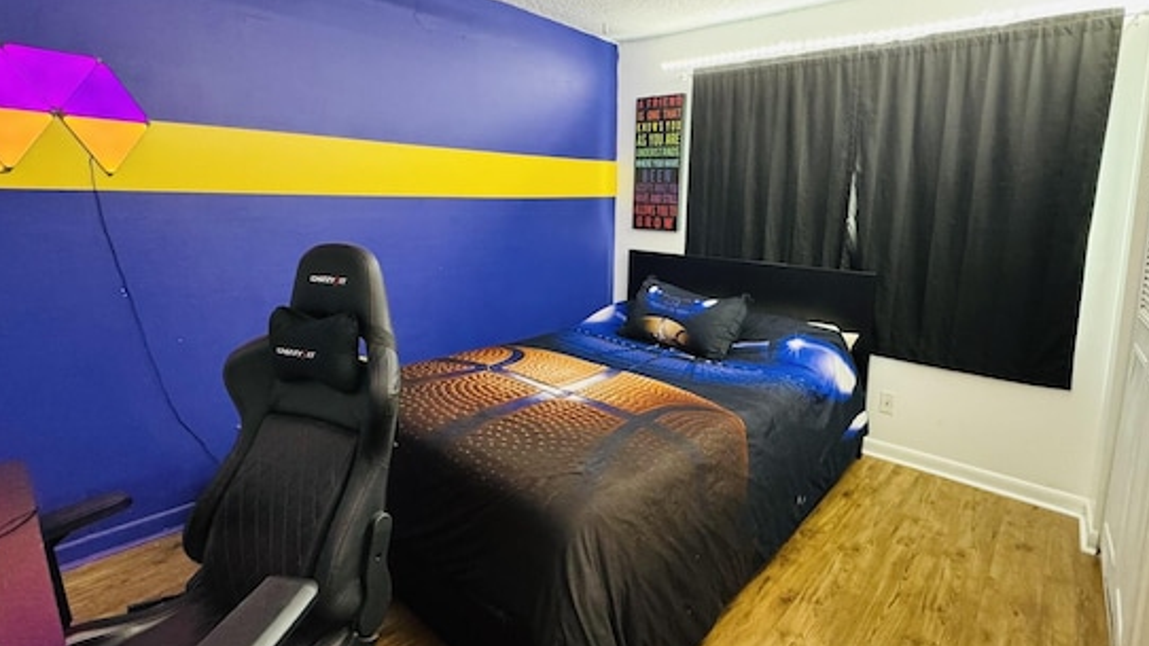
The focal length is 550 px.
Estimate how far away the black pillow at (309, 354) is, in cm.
132.7
